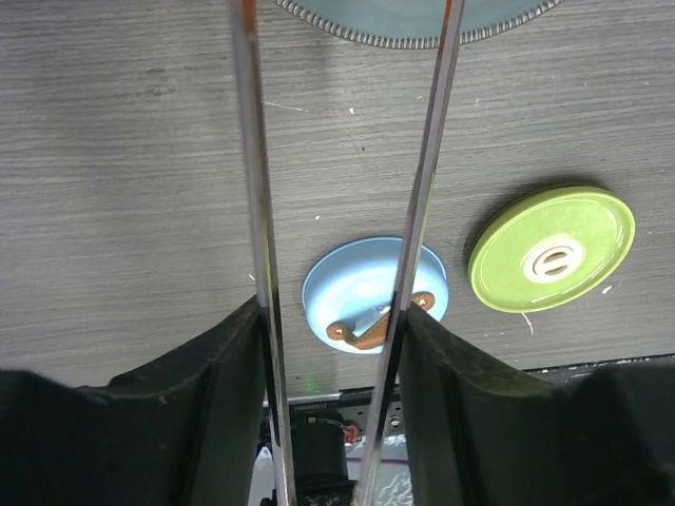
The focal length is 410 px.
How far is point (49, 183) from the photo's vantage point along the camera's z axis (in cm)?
23.1

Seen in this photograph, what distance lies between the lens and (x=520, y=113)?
23.1cm

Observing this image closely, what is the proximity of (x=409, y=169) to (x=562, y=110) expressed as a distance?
0.091 m

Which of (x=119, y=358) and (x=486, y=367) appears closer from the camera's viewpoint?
(x=486, y=367)

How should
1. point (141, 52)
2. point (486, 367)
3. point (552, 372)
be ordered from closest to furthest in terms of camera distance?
1. point (486, 367)
2. point (141, 52)
3. point (552, 372)

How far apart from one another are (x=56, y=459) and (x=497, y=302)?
31.8 cm

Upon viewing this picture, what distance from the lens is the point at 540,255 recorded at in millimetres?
295

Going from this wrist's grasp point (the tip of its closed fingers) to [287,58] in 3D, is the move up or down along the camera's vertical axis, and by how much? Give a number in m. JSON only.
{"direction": "up", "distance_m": 0.112}

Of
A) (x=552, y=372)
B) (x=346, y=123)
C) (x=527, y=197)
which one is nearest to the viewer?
(x=346, y=123)

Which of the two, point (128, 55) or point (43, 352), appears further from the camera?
point (43, 352)

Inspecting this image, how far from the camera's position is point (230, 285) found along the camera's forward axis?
0.299 m

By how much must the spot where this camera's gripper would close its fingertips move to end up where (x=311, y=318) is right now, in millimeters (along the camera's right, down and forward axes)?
(-17, 30, 154)

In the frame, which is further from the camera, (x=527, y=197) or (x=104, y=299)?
(x=104, y=299)

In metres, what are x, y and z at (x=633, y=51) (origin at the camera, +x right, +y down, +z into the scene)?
(0.154, -0.106, 0.214)

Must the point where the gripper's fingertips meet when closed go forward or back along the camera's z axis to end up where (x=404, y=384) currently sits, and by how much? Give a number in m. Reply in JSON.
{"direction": "back", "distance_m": 0.029}

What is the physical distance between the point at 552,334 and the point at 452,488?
35.6 cm

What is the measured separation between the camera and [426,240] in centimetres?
28.9

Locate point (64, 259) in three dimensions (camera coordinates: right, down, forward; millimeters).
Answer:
(-179, 3, 269)

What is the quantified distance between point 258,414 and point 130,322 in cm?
23.5

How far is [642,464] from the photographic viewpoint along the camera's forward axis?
34 millimetres

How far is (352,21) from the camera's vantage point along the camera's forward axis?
0.173 metres

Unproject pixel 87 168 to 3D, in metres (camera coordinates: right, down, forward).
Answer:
(-0.139, -0.048, 0.227)

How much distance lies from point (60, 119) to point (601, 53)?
11.06 inches

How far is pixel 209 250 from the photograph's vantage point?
276 millimetres

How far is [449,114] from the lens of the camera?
22.7cm

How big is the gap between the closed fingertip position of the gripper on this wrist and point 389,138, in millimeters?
122

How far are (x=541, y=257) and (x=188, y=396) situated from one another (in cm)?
28.8
